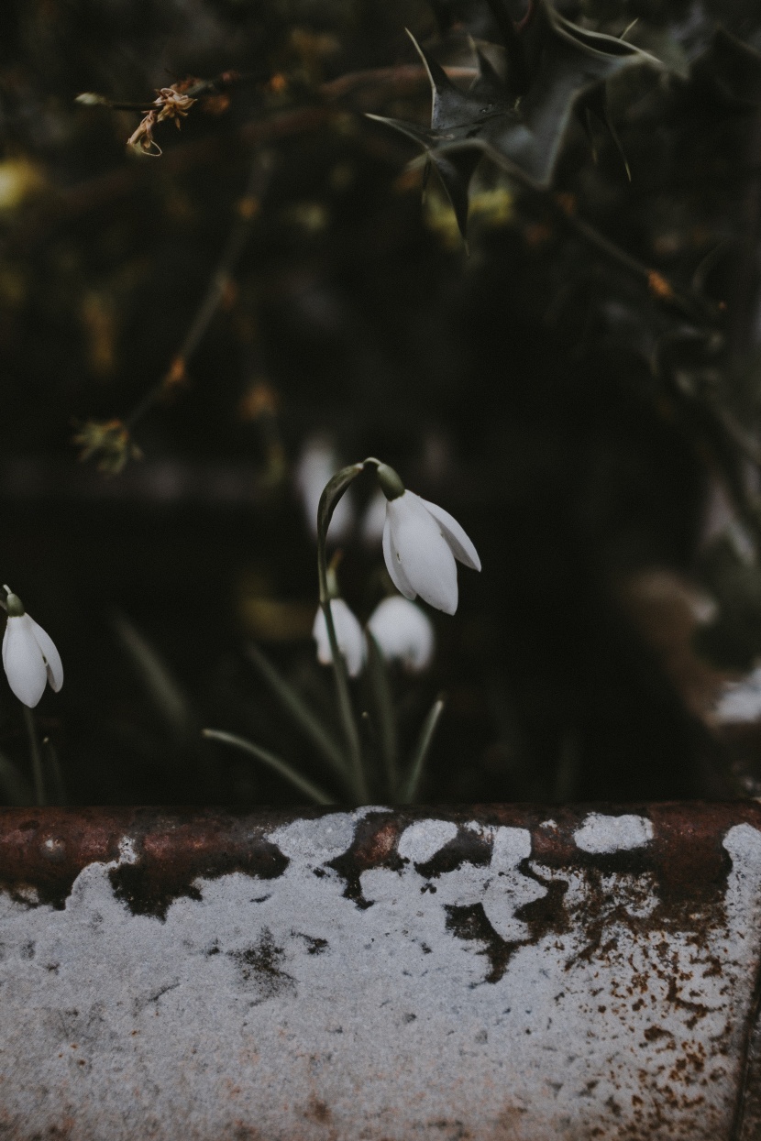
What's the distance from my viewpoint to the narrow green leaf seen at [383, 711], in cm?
Roughly 17.7 centimeters from the viewpoint.
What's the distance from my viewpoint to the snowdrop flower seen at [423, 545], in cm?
Roughly 13.5 centimeters from the viewpoint.
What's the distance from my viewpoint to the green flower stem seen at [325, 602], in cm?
Roughly 14.9 centimeters from the viewpoint.
